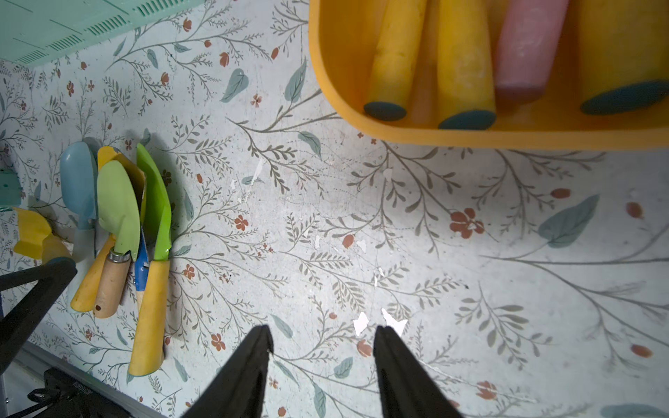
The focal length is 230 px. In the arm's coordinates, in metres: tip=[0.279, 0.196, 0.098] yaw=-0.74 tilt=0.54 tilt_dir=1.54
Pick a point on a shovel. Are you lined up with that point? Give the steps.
Shovel: pixel (147, 347)
Where the gripper would land: (368, 269)
Gap right in the picture ≈ -0.206 m
Gap up in the picture ≈ -0.088 m
Picture right, in the arm's axes = (cos(yaw), sin(yaw)) = (cos(-0.74), sin(-0.74)) = (0.738, -0.674)
Picture up, in the arm's axes = (-sin(yaw), cos(yaw)) = (0.674, 0.738)
Move = gap right × picture right + gap up × picture up = -0.206 × (0.738, -0.674) + (-0.088) × (0.674, 0.738) = (-0.211, 0.074) m
New position = tip + move = (0.279, 0.196) + (-0.211, 0.074) = (0.068, 0.270) m
Distance to move = √((-0.211)² + 0.074²) = 0.224 m
Lined up (within 0.02 m)? 0.224 ≥ 0.02, so no
